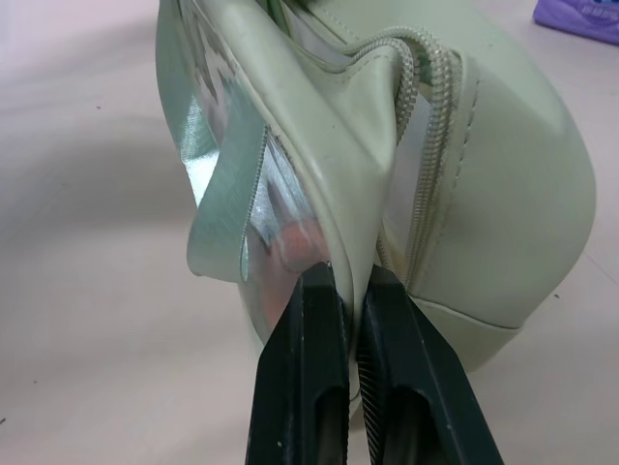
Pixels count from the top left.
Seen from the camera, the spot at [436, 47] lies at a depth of eight centimetres.
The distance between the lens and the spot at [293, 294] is seven centimetres.
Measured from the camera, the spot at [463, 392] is six centimetres away.
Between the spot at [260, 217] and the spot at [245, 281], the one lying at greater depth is the spot at [245, 281].
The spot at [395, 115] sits eight centimetres from the camera.
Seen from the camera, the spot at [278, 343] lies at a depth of seven centimetres.
